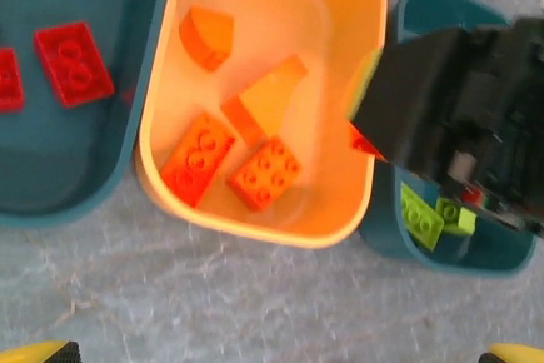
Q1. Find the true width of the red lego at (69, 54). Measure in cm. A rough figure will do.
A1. 3 cm

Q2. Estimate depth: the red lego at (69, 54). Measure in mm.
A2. 307 mm

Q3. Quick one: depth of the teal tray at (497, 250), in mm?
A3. 440 mm

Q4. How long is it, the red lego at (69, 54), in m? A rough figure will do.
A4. 0.05 m

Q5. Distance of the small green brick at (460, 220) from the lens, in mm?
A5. 431 mm

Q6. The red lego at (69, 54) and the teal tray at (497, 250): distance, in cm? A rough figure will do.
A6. 38 cm

